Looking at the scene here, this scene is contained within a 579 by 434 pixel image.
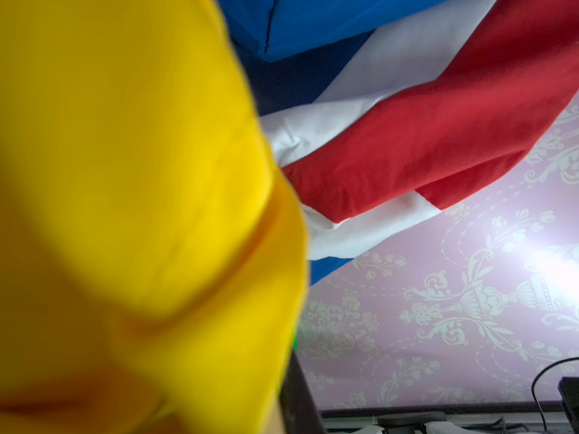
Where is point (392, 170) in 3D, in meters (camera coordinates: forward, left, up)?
(0.149, -0.058, 0.025)

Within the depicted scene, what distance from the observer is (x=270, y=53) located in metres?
0.149

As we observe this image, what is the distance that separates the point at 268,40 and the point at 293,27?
1.7 cm

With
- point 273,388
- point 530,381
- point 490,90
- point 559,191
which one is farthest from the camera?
point 530,381

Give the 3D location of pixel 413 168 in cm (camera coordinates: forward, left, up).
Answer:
(15.0, -7.1, 2.6)

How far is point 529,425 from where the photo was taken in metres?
0.592

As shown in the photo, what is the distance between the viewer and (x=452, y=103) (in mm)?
140

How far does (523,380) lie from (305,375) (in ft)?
1.689

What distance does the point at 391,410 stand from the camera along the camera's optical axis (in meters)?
0.720

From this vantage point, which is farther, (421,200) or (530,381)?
(530,381)

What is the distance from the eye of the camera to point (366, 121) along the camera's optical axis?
137 mm

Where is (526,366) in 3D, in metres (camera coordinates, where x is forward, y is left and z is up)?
(0.601, -0.522, -0.309)

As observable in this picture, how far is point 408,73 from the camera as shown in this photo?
154 mm

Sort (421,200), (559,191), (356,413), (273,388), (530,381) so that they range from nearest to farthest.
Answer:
(273,388)
(421,200)
(559,191)
(530,381)
(356,413)

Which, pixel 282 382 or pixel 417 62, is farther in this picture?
pixel 417 62

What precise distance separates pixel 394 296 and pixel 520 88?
1.899 feet

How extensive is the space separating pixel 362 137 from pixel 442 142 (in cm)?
4.7

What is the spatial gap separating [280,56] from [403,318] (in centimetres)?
66.4

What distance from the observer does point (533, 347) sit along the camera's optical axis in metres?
0.588

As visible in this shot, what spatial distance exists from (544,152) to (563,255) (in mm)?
196

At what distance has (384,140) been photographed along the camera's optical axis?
0.142 meters

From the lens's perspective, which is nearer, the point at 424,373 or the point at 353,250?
the point at 353,250

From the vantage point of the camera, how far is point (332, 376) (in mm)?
750
